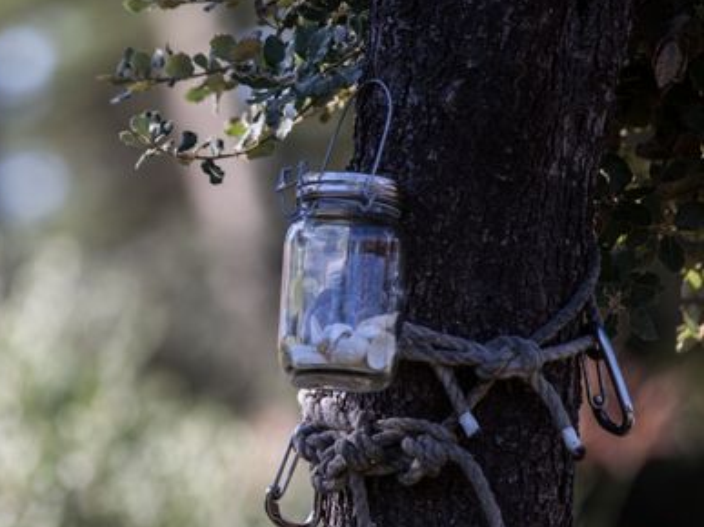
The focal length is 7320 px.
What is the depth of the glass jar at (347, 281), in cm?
474.5
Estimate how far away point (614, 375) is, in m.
4.820
